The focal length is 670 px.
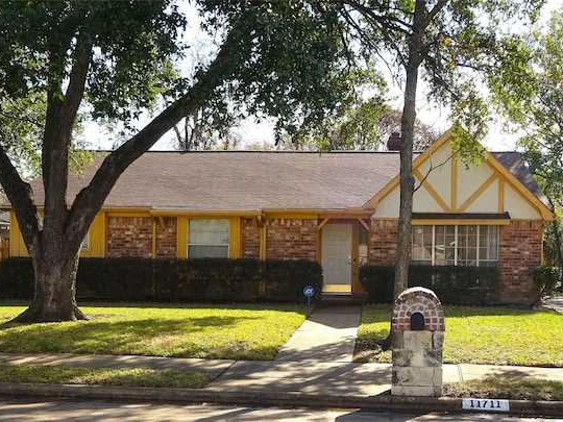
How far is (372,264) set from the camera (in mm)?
18577

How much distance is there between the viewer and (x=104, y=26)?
10103mm

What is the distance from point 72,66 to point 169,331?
4.99m

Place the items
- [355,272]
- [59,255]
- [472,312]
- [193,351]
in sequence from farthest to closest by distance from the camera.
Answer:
[355,272] > [472,312] > [59,255] > [193,351]

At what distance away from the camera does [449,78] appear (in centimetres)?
1223

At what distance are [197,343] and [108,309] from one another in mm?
5626

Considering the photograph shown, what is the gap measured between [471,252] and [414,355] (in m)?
11.2

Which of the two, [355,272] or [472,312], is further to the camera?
[355,272]

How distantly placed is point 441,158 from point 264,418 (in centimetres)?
1255

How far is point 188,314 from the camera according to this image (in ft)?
50.3

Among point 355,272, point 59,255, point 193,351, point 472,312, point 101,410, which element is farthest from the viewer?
point 355,272

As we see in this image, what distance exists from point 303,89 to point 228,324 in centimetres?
519

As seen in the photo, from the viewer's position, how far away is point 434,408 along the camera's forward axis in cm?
787

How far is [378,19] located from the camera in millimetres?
12660

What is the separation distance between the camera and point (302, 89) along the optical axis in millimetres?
10909

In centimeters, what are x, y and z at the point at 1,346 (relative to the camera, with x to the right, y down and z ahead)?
(-446, 216, 1075)

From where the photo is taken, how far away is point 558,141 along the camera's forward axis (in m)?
27.0

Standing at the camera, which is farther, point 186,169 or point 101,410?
point 186,169

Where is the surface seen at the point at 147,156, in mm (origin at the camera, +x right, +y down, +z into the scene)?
(-4700, -1903, 23585)

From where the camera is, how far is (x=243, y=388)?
8426 mm

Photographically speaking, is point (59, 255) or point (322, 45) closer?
point (322, 45)

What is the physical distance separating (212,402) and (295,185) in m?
13.0

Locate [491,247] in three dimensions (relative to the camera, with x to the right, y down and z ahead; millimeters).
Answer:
(5862, 1018, 18557)
